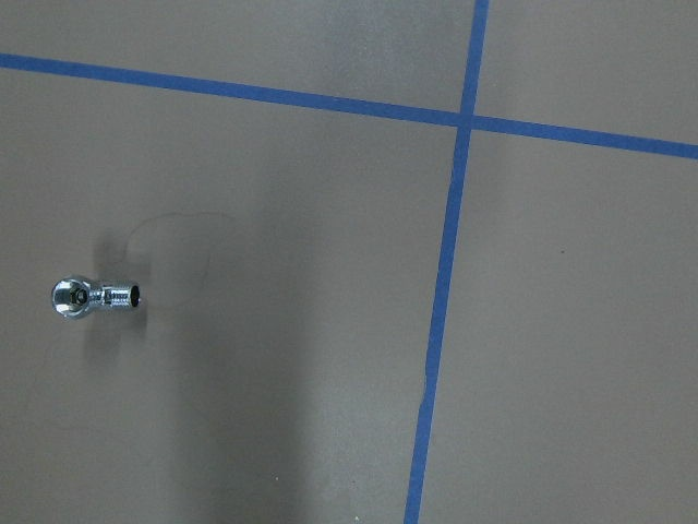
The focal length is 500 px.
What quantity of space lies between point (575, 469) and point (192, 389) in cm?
28.2

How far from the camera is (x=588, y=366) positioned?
36.2cm

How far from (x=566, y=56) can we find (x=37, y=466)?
0.483 m

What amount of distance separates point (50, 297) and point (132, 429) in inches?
4.41

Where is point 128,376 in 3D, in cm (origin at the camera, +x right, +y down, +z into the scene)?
(-15.9, 8.4, 36.2)

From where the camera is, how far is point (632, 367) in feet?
1.189

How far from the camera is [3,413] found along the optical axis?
362 millimetres

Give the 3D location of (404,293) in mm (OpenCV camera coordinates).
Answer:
(40, 24, 362)

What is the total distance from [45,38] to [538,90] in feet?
1.173

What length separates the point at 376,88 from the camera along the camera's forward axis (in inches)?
14.24

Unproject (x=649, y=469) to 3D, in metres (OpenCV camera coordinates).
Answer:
(0.218, 0.152, 0.363)

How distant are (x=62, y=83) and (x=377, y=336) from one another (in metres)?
0.292

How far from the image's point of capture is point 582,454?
363 mm

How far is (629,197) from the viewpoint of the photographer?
0.362 m

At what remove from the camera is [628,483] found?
363 mm

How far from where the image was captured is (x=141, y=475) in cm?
36.2

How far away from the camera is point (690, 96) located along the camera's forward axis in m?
0.362

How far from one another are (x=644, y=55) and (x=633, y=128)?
53 mm
